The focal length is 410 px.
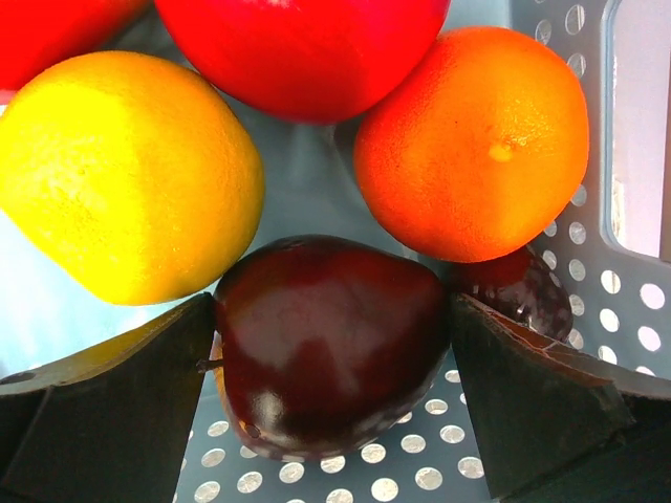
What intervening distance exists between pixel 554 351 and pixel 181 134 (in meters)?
0.10

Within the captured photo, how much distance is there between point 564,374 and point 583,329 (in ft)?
0.29

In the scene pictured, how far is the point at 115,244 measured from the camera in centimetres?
10.5

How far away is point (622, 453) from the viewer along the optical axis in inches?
2.39

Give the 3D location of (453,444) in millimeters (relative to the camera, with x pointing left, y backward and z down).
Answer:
(-42, -144, 68)

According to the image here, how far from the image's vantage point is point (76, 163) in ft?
0.33

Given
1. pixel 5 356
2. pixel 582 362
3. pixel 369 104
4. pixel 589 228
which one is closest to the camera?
pixel 582 362

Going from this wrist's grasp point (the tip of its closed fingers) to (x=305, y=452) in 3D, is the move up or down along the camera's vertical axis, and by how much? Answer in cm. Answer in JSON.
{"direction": "down", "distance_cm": 4.3}

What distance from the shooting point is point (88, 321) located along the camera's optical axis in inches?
6.87

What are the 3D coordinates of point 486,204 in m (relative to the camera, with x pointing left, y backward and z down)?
(-0.045, -0.121, -0.014)

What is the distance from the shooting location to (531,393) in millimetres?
87

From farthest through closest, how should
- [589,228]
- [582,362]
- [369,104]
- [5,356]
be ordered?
1. [5,356]
2. [589,228]
3. [369,104]
4. [582,362]

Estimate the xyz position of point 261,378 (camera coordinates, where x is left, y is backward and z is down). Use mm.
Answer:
(21, -118, 36)

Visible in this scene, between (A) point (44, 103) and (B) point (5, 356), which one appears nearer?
(A) point (44, 103)

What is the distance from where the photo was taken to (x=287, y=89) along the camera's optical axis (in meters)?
0.10

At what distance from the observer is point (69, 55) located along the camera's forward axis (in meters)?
0.11

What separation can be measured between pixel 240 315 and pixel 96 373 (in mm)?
48

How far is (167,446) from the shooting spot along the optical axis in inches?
4.22

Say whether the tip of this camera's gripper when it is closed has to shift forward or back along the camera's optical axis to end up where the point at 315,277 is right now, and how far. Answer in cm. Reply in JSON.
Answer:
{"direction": "back", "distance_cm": 2.5}

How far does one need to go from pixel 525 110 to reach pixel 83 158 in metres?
0.12

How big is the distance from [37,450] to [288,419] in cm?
6.6

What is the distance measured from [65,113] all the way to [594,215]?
162 mm

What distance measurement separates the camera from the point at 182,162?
107 millimetres

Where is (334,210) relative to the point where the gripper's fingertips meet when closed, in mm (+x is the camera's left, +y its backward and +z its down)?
(-2, -27, -35)

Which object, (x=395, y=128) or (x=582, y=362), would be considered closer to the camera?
(x=582, y=362)

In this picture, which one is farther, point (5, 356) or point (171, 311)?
point (5, 356)

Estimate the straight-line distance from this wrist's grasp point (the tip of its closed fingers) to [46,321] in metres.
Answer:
0.12
